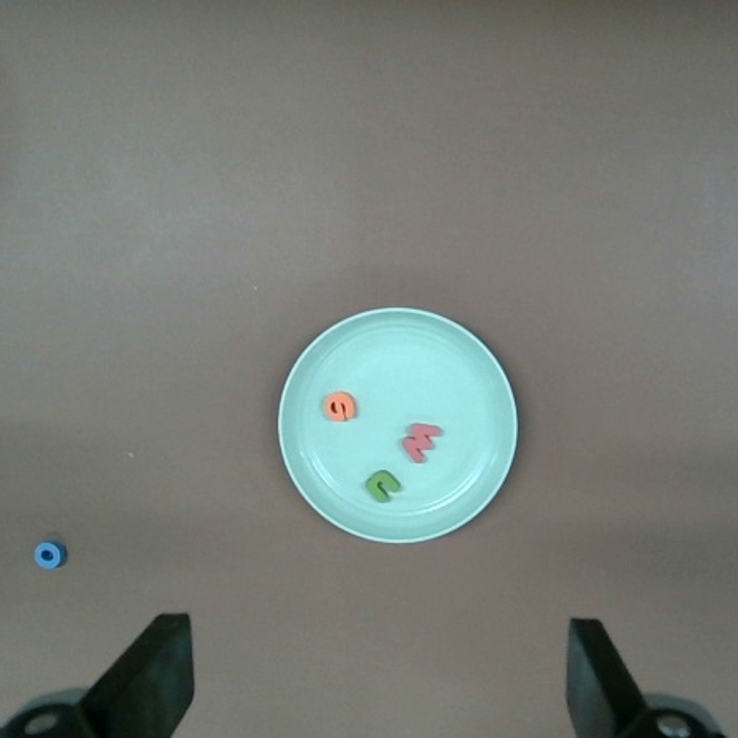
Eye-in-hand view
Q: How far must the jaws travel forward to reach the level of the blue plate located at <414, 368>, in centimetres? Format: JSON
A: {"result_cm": 38.7}
